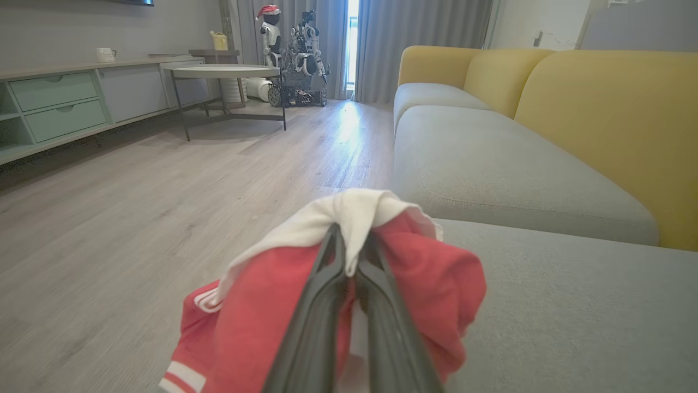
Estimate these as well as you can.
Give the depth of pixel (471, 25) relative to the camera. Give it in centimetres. 303 centimetres.
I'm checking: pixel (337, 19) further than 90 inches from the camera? Yes.
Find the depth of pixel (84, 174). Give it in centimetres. 136 centimetres.
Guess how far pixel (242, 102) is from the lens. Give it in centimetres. 297 centimetres.
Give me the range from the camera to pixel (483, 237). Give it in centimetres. 40 centimetres.
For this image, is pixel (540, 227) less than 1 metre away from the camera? Yes.
